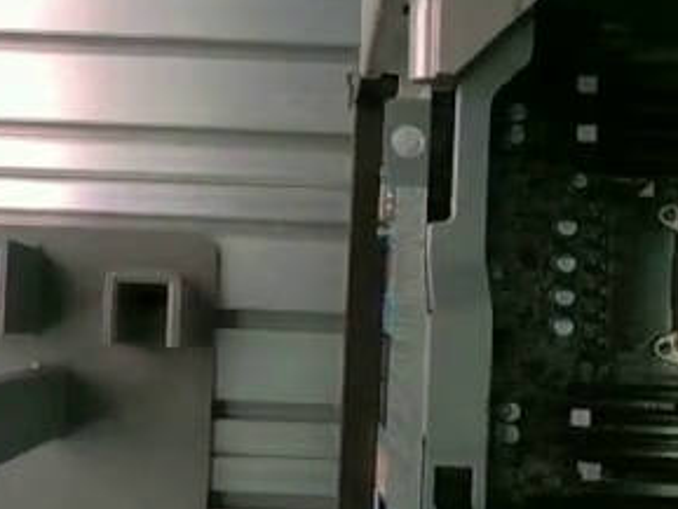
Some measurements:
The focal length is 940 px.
> Roughly how far is the spot at column 442, row 160 from the spot at column 186, row 212 in the actual scene? Use a full sentence.
The estimated distance from the spot at column 186, row 212 to the spot at column 442, row 160 is 18.0 centimetres.
> Please tell me the depth of the spot at column 458, row 66 as seen from the camera. Use a full sentence.
The spot at column 458, row 66 is at a depth of 24.8 centimetres.
> Looking at this photo, what's the depth of the spot at column 198, row 432? Use a full sentence.
The spot at column 198, row 432 appears at a camera distance of 39.9 centimetres.
> How much more remote from the camera is the spot at column 186, row 212 than the spot at column 472, row 92? Use a full sentence.
The depth of the spot at column 186, row 212 exceeds that of the spot at column 472, row 92 by 15.2 centimetres.
